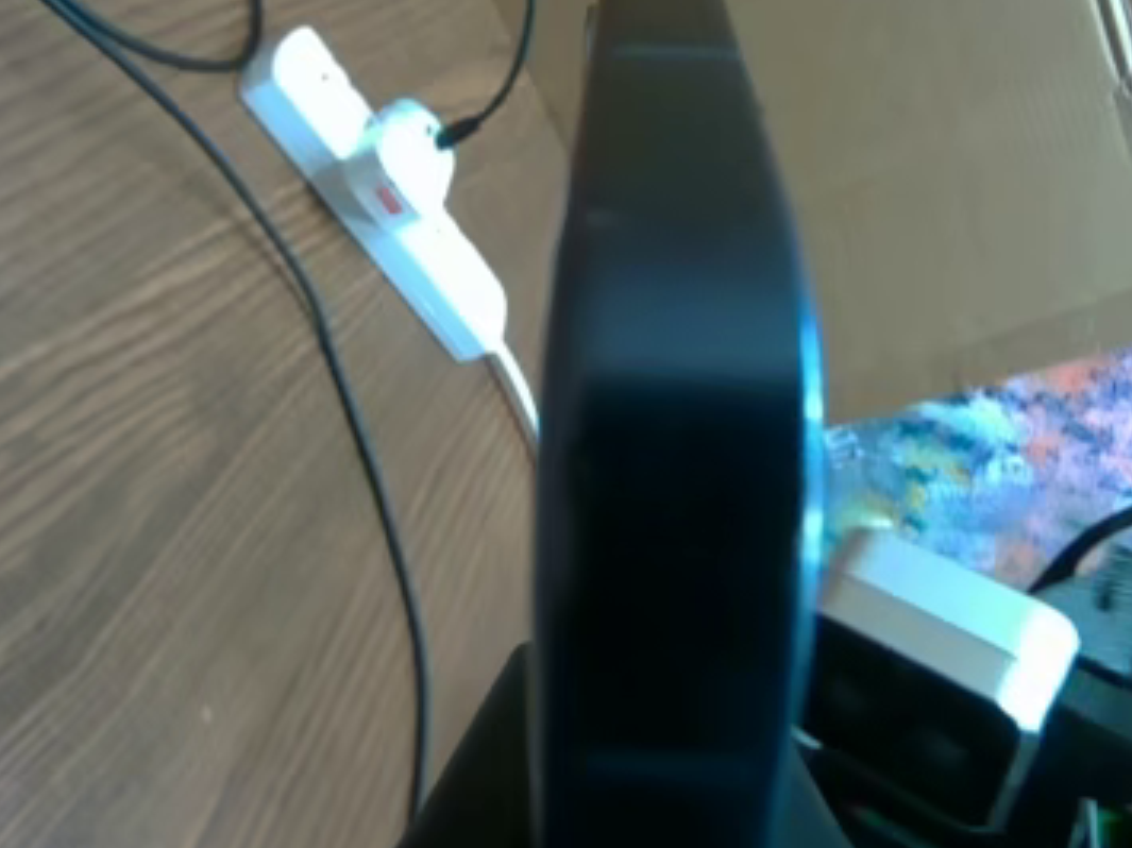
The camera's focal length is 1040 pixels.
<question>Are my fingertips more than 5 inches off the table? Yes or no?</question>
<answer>Yes.</answer>
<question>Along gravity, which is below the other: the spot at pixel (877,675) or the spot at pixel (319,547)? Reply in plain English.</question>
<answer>It's the spot at pixel (319,547).</answer>
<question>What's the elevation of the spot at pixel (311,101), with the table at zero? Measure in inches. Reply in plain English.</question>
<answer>It's 1.0 inches up.</answer>
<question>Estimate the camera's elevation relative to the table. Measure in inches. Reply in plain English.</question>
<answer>It's 11.7 inches up.</answer>
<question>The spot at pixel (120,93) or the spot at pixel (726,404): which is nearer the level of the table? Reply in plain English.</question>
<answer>The spot at pixel (120,93) is lower.</answer>
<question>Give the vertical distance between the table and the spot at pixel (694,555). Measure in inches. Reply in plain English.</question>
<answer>Its height is 11.0 inches.</answer>
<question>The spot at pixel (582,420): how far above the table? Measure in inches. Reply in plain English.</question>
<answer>Its height is 11.0 inches.</answer>
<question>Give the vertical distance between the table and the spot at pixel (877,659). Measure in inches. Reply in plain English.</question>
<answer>Its height is 10.2 inches.</answer>
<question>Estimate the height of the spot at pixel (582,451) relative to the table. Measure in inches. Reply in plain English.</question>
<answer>Its height is 10.9 inches.</answer>
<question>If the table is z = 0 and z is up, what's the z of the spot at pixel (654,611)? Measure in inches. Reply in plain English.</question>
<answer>It's 10.9 inches up.</answer>
